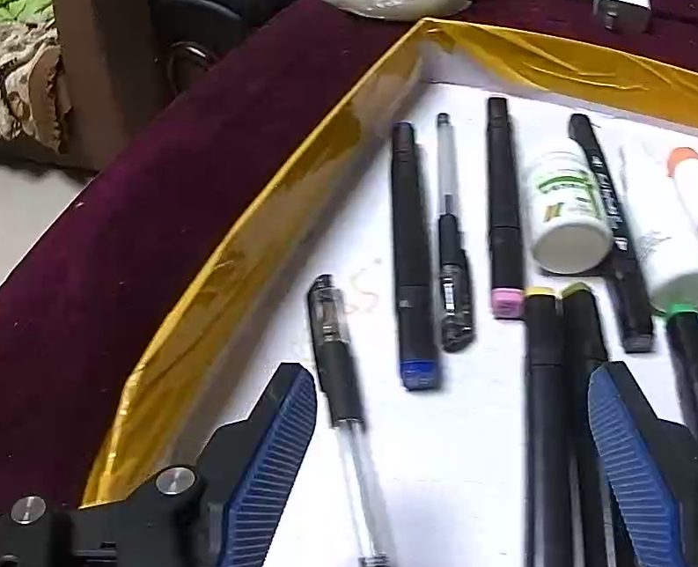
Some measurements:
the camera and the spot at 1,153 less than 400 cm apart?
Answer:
Yes
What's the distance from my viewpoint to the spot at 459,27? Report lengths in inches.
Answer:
11 in
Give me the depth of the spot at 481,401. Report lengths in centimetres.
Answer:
18 cm
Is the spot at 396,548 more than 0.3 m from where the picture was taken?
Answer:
No
